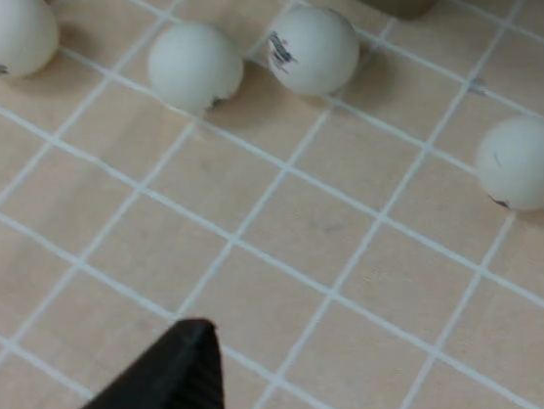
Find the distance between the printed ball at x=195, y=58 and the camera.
Its depth is about 0.368m.
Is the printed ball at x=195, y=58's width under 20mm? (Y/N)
N.
